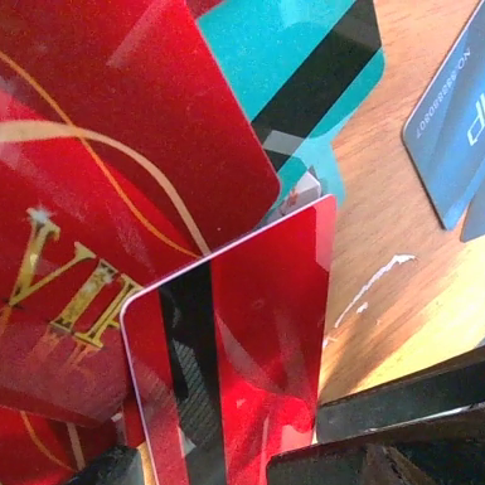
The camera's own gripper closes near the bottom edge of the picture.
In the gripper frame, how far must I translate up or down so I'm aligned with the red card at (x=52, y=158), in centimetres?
up by 6.2
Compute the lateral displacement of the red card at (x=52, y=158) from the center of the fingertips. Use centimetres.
left by 2.3
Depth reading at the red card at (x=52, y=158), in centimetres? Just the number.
5.7
